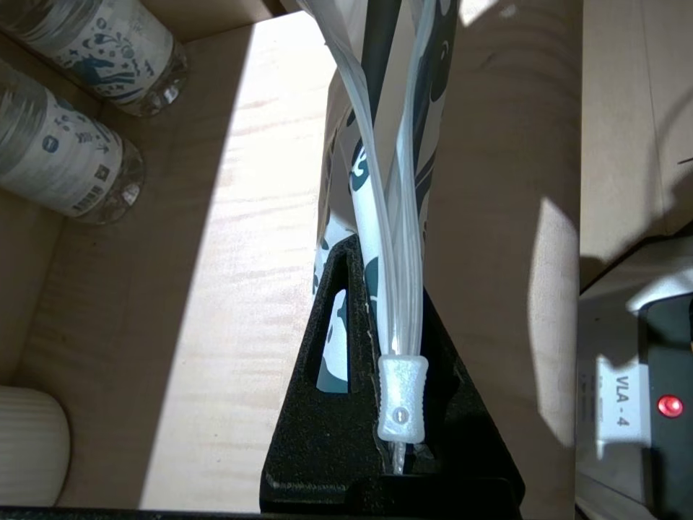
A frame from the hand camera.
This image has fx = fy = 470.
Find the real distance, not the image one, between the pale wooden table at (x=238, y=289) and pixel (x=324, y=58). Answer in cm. 15.4 cm
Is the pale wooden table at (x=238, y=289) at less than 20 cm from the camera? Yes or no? no
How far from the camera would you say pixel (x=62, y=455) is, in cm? 27.2 cm
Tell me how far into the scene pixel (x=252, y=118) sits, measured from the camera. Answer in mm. 306 mm
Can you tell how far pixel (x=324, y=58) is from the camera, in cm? 29.7 cm
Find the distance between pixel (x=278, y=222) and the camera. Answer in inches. 10.6 in
